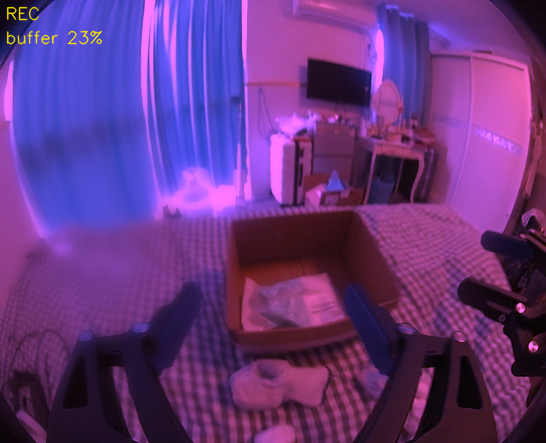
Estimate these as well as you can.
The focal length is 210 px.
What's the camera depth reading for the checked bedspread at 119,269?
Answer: Approx. 35.3 cm
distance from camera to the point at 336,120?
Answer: Approx. 161.4 cm
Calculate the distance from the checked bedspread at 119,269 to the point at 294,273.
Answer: Approx. 36.2 cm
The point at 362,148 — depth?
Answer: Approx. 186.2 cm
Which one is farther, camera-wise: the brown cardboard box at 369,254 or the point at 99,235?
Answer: The point at 99,235
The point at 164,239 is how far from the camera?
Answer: Approx. 44.3 cm
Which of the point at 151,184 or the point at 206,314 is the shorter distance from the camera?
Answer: The point at 206,314
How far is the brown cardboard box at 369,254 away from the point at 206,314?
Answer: Approx. 27.8 cm
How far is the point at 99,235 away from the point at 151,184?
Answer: Approx. 138.3 cm
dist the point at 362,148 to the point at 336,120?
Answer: Approx. 43.7 cm
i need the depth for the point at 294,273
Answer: Approx. 37.8 cm
